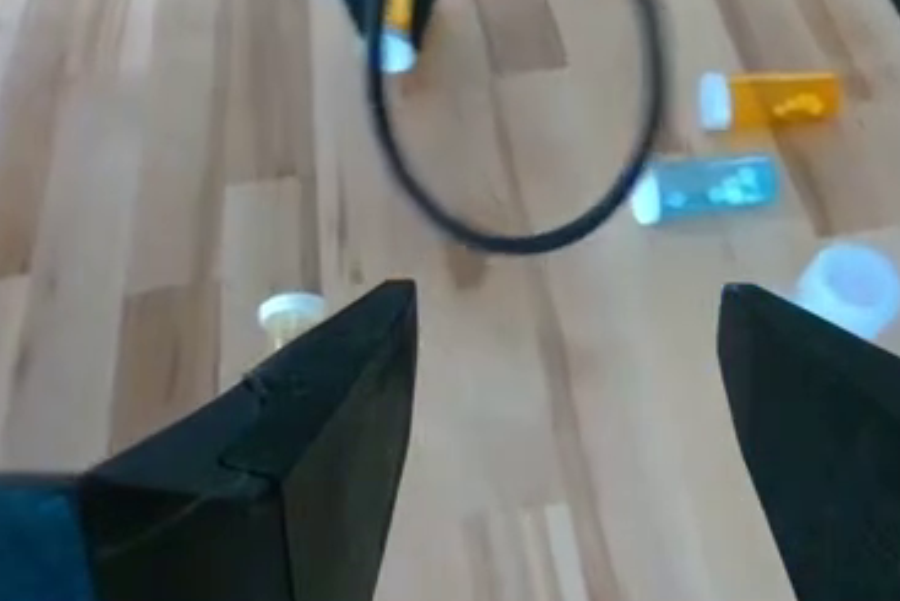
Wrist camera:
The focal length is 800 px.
(1) Is 50 cm more than the distance from the fingertips to the white cap @ (852, 290)?
[1] Yes
[2] No
Solution: 1
